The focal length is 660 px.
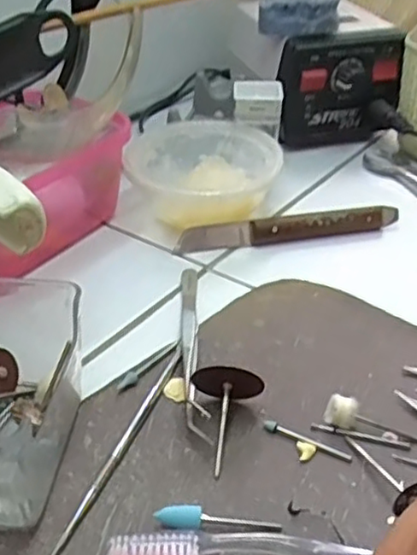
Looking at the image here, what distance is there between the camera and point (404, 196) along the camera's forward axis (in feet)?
1.630

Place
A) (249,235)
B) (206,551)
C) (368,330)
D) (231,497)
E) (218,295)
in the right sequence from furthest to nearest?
(249,235) > (218,295) > (368,330) > (231,497) > (206,551)

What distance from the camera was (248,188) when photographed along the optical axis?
422 millimetres

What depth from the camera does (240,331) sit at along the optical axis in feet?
1.180

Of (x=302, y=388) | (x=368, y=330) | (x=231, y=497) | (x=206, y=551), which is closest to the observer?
(x=206, y=551)

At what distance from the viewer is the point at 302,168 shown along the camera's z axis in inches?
20.81

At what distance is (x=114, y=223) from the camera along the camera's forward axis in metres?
0.460

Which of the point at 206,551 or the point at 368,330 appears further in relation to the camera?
the point at 368,330

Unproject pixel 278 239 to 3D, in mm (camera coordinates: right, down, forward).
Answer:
(45, -24, 437)

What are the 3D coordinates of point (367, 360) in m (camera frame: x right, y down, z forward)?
(0.081, 0.043, 0.341)

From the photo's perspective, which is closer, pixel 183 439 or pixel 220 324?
pixel 183 439

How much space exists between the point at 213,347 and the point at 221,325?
0.060 feet

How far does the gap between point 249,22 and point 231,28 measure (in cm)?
2.1

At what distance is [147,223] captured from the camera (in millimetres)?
453

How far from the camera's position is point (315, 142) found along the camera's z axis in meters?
0.553

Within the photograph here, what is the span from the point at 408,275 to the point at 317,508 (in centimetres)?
21.4

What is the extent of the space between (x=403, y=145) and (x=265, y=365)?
0.277 meters

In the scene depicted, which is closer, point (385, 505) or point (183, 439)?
point (385, 505)

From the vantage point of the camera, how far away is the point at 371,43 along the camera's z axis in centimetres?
52.0

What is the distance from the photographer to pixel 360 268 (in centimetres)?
44.4

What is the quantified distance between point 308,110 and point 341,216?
13.0 cm

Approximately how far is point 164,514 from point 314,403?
101mm

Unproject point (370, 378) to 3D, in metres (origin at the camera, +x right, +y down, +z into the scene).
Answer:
(0.081, 0.051, 0.332)
